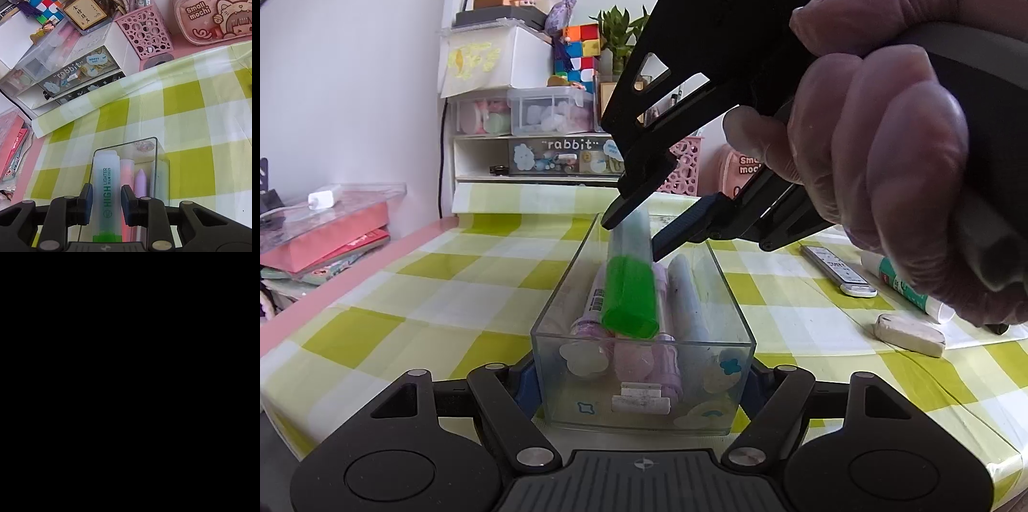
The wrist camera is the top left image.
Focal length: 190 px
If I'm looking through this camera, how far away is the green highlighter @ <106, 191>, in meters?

0.131 meters

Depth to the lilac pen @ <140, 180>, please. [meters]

0.195 meters

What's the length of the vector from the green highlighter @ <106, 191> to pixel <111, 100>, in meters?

0.190 meters

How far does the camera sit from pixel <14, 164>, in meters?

0.514 meters

